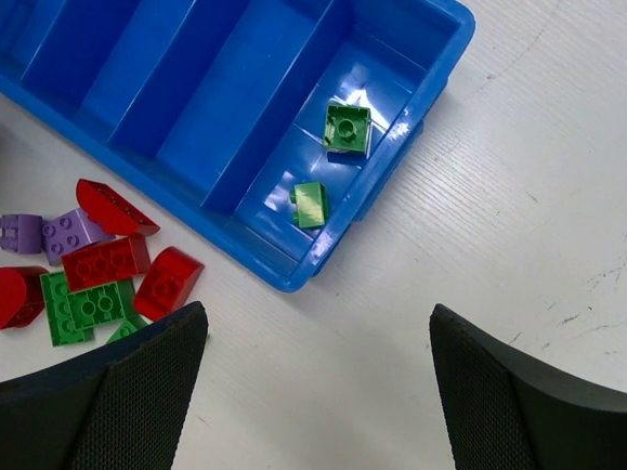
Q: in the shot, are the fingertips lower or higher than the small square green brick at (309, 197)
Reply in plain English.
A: The fingertips are lower in the shot.
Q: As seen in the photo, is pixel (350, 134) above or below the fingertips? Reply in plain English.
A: In the photo, pixel (350, 134) is above the fingertips.
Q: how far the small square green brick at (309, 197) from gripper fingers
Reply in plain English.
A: Measured from the fingertips, the small square green brick at (309, 197) is 169 millimetres away.
